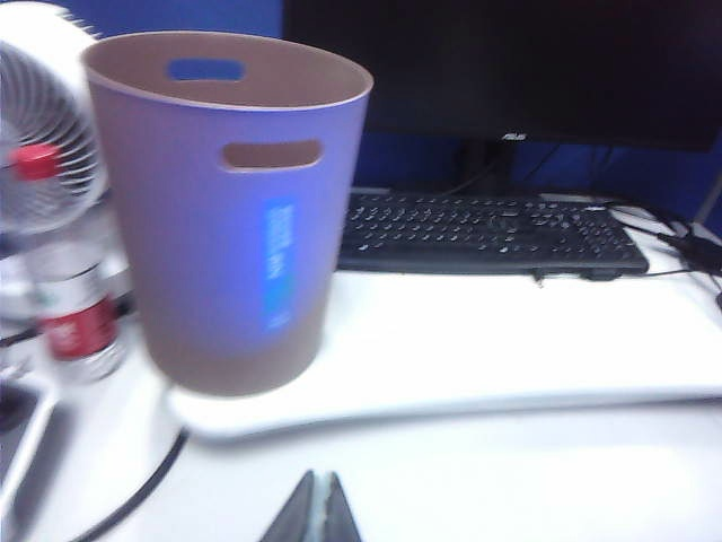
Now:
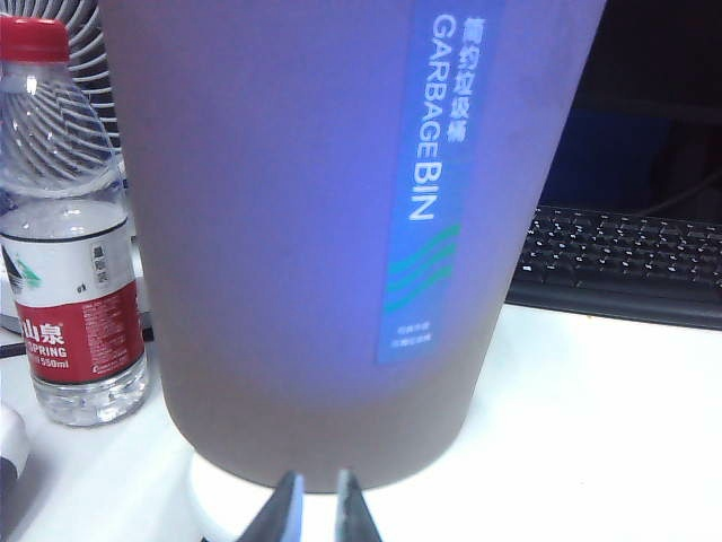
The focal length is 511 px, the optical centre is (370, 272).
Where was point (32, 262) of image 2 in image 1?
[51, 293]
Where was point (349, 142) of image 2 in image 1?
[237, 254]
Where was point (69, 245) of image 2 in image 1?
[71, 281]
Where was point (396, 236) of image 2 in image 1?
[262, 283]
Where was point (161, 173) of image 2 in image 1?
[151, 265]
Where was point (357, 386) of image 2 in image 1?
[254, 345]
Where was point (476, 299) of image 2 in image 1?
[307, 298]
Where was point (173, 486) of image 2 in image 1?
[156, 407]
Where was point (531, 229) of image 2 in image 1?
[369, 217]
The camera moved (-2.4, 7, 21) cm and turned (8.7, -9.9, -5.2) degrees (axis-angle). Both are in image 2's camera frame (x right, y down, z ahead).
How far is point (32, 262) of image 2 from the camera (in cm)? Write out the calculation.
Match in image 1: (51, 293)
Lens distortion: small
Corrected for the turn = (51, 293) rotated by (-8.7, 9.9, 5.2) degrees = (156, 343)
Disparity in x = 156 - 32 = 124 px
Pixels from centre = 156 - 370 = -214 px
Depth = (focal length * move right - pixels from centre * move ahead) / disparity = (511 * (-2.4) - (-214) * 21) / 124 = (-1226.4 - (-4494)) / 124 = 3267.6 / 124 = 26.4 cm
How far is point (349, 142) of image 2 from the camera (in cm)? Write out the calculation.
Match in image 1: (237, 254)
Lens distortion: small
Corrected for the turn = (237, 254) rotated by (-8.7, 9.9, 5.2) degrees = (326, 324)
Disparity in y = 324 - 142 = 182 px
Pixels from centre = 324 - 272 = 52 px
Depth = (focal length * move down - pixels from centre * move ahead) / disparity = (511 * 7 - 52 * 21) / 182 = (3577 - 1092) / 182 = 2485 / 182 = 13.7 cm
